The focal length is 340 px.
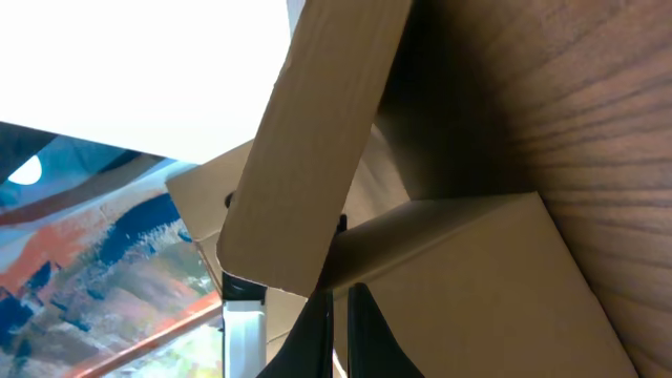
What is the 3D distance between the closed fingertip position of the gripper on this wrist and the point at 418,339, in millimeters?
39

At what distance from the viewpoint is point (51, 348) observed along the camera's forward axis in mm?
1063

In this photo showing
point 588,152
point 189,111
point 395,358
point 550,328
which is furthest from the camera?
point 189,111

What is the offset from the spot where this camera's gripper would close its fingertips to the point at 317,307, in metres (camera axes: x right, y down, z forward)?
(-0.003, -0.008, -0.018)

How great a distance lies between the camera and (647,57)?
0.07 metres

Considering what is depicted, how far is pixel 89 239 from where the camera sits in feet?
3.51

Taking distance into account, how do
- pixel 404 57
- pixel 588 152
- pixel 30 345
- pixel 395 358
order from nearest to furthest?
pixel 395 358
pixel 588 152
pixel 404 57
pixel 30 345

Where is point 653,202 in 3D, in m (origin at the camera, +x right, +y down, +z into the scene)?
(0.085, 0.004, 0.089)

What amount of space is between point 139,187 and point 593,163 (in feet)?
3.94

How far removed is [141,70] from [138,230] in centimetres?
81.7

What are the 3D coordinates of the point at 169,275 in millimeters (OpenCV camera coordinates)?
(-526, 284, 1092)

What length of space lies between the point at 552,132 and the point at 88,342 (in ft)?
4.53

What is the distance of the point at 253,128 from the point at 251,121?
8.1 cm

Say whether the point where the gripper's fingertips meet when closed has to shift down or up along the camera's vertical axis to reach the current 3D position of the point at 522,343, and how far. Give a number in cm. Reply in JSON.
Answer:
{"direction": "down", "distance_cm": 2.1}

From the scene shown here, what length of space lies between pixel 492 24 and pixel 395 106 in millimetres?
124

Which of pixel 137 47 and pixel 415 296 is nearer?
pixel 415 296

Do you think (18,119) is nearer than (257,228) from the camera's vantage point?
No

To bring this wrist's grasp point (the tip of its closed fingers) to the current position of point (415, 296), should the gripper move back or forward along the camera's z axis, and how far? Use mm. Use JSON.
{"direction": "forward", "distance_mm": 21}

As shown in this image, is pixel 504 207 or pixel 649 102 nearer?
pixel 649 102

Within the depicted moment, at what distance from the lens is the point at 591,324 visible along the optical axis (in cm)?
12.8

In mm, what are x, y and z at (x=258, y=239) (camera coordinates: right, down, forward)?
(-21, 15, 98)

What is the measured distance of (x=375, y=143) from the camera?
339mm

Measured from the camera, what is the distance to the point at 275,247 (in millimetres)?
100

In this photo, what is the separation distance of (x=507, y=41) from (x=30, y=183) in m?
1.37

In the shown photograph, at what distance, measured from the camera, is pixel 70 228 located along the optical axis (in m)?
1.06

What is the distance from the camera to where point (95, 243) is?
1.07 meters

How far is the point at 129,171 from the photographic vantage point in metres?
1.08
